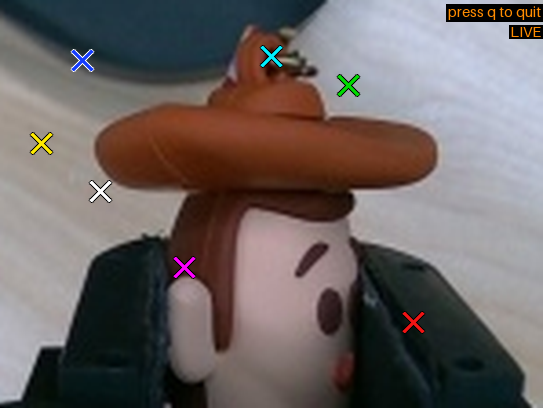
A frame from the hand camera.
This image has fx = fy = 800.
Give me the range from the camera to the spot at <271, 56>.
3.9 inches
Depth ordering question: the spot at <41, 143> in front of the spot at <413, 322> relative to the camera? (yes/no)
No
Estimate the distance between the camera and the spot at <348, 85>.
11.9 inches
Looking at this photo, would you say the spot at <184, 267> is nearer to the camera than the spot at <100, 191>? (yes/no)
Yes
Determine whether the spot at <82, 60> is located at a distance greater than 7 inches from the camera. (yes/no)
Yes
